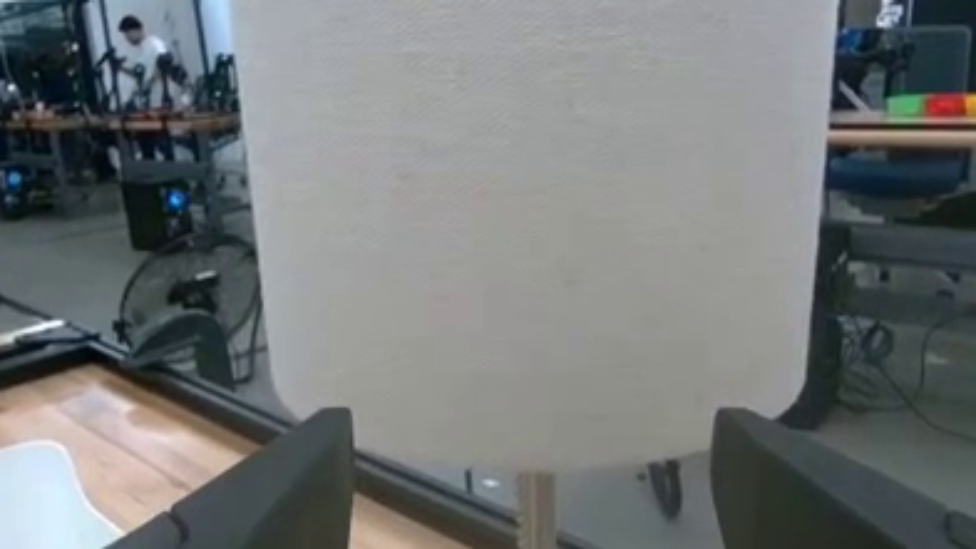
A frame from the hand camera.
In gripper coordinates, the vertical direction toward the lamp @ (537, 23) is up.
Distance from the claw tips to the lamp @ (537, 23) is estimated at 10.0 cm.
